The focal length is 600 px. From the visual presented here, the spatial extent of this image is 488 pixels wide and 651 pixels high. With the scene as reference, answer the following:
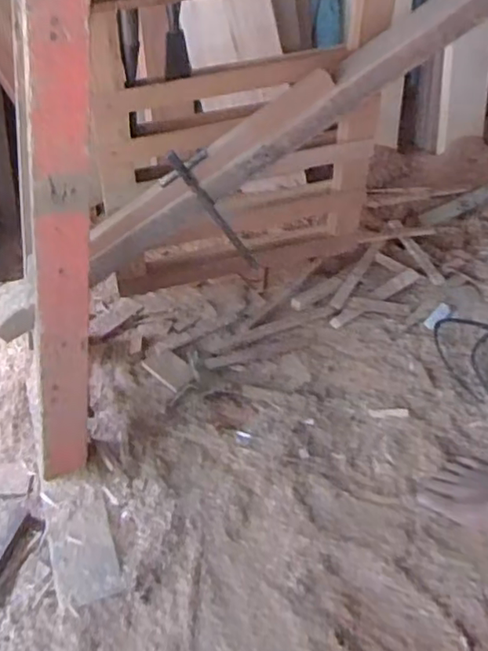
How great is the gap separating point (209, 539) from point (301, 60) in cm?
69.7

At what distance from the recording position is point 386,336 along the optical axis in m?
1.146

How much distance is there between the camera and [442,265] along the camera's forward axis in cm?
126.8

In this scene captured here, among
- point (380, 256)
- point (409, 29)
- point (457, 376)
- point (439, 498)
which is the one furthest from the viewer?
point (380, 256)

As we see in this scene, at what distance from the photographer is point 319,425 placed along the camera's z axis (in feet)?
3.338

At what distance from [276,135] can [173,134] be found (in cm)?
17.9

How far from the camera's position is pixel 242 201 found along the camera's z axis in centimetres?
104.5

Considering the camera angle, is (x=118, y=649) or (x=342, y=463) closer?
(x=118, y=649)

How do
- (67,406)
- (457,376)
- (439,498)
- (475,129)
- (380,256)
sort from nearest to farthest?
(67,406), (439,498), (457,376), (380,256), (475,129)

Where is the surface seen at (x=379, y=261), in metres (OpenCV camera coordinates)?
(0.270, -0.139, 1.263)

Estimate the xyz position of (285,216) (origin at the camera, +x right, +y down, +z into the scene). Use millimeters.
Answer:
(74, -205, 1096)

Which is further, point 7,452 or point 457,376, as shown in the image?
point 457,376

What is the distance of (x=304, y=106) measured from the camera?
784 mm

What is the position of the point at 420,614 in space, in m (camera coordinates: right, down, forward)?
(0.200, 0.330, 0.825)

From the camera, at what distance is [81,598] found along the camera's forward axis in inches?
31.31

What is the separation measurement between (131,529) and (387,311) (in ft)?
1.990

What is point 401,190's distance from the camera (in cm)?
142.2

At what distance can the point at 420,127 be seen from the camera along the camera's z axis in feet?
5.074

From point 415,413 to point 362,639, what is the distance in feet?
1.150

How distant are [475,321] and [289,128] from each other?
57.4 cm

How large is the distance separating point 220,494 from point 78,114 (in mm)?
585

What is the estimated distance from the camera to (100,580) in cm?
81.1

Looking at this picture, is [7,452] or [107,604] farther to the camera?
[7,452]
